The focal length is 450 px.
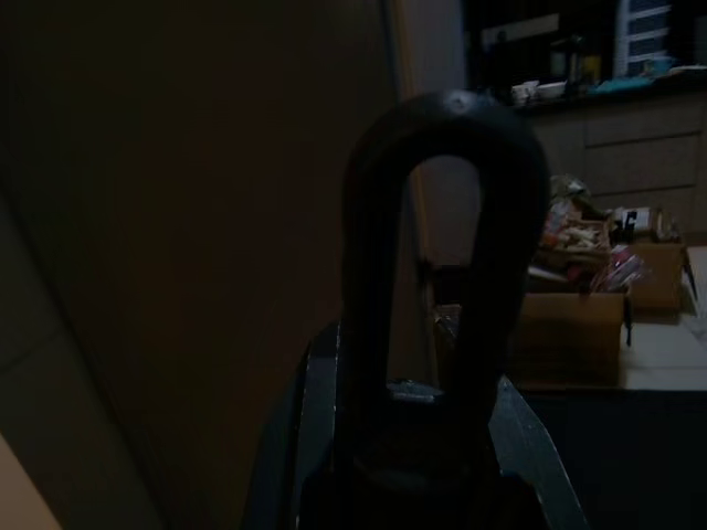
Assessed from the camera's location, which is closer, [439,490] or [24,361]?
[439,490]

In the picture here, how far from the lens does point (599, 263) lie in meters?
1.42

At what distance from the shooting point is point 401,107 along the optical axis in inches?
2.43

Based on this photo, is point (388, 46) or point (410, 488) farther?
point (388, 46)

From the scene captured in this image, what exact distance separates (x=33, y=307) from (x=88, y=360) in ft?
0.35

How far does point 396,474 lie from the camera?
0.07 meters

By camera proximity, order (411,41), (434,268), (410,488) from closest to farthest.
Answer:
(410,488) < (411,41) < (434,268)

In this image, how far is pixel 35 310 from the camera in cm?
54.0

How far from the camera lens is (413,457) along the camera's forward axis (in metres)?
0.07

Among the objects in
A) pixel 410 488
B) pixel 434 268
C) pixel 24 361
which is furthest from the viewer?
pixel 24 361

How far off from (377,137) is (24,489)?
0.65m

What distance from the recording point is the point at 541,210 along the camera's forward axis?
6.2 centimetres

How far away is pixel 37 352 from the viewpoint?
538 mm

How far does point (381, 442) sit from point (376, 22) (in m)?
0.36

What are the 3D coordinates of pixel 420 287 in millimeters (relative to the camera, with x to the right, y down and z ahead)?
(62, 21, 439)

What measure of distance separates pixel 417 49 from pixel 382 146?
1.129ft

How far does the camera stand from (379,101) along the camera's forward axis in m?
0.38

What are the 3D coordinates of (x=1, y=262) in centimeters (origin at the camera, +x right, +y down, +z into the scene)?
(-40.2, -0.5, 50.7)

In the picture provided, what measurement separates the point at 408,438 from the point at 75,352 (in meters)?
0.65

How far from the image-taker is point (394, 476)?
0.225 feet

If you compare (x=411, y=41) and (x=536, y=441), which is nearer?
(x=536, y=441)

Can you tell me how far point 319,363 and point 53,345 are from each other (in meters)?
0.61

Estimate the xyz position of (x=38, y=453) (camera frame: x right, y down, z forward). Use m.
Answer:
(-0.378, 0.222, 0.532)
